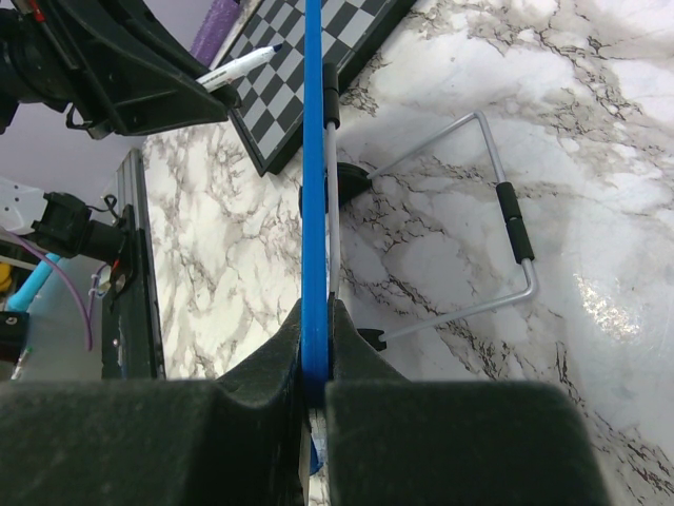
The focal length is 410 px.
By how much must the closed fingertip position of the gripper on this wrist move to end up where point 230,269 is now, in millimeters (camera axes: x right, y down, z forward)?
(-118, -4, 319)

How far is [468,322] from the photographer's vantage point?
25.9cm

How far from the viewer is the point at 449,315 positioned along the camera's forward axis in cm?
26.6

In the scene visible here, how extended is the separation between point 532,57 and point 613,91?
0.067 m

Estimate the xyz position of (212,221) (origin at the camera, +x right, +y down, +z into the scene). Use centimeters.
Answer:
(-16.6, -4.3, 53.6)

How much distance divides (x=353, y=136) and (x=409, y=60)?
0.084 metres

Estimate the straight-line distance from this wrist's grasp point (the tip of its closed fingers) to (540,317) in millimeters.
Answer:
145

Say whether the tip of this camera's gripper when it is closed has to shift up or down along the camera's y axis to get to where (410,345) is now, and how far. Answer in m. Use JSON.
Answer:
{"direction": "down", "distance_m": 0.041}

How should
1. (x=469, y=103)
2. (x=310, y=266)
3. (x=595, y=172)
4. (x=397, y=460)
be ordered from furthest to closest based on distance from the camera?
(x=469, y=103) > (x=595, y=172) > (x=310, y=266) > (x=397, y=460)

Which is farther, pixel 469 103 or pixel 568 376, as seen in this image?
pixel 469 103

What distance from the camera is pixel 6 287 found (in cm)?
243.8

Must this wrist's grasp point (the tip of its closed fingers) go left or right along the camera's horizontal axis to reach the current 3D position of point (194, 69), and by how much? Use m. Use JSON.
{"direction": "left", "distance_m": 0.091}

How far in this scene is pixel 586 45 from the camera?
265 millimetres

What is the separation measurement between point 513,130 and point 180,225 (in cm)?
47.6

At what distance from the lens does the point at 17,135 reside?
0.806m

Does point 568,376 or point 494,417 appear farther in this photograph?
point 568,376

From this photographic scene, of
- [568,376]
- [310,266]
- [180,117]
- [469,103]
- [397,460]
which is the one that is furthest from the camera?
[469,103]

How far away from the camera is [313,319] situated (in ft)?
0.321

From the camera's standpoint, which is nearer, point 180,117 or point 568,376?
point 568,376

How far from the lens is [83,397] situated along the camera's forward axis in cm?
3.3

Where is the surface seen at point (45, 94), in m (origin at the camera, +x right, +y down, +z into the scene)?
(-0.219, -0.120, 0.304)

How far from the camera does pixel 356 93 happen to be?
41.5 cm

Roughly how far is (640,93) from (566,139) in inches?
1.71

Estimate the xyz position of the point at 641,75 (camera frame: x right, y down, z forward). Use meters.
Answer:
(0.175, -0.104, 0.237)

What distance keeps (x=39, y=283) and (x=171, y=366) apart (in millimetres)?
804

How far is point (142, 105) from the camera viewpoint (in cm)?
28.4

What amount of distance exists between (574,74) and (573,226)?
0.347ft
